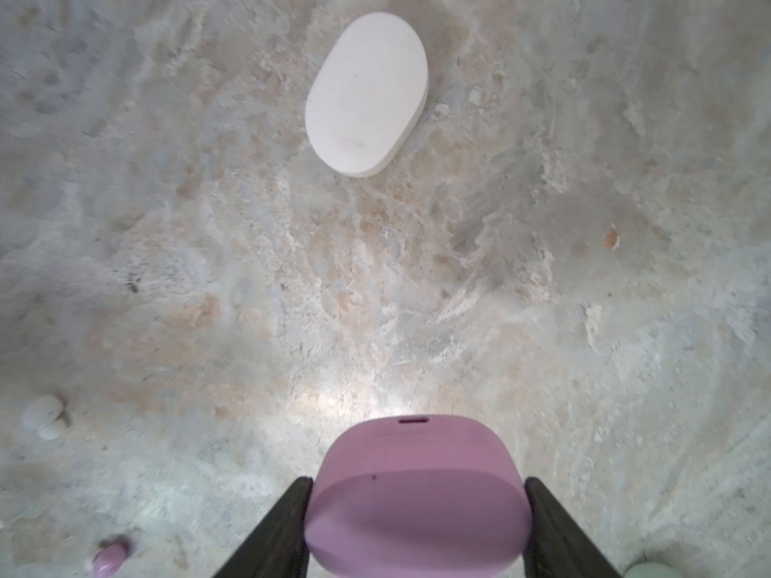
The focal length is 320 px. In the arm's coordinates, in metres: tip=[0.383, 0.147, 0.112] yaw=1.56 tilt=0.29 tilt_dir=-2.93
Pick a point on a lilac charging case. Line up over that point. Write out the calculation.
Lilac charging case: pixel (418, 494)
Spot straight below the gripper: (414, 491)
Offset right in the image ≈ 0.002 m
Offset up in the image ≈ 0.013 m
Image right, in the arm's axes = (cos(yaw), sin(yaw)) = (cos(1.56), sin(1.56)) = (0.011, 1.000)
Image up, in the arm's axes = (-sin(yaw), cos(yaw)) = (-1.000, 0.011)
Move = offset right * image right + offset up * image up = 0.002 * (0.011, 1.000) + 0.013 * (-1.000, 0.011) = (-0.013, 0.002) m
Target = tip + move = (0.383, 0.147) + (-0.013, 0.002) = (0.370, 0.149) m
Length of the move = sqrt((-0.013)^2 + 0.002^2) = 0.013 m
Lined up to begin with (within 0.02 m)? 0.013 < 0.02, so yes
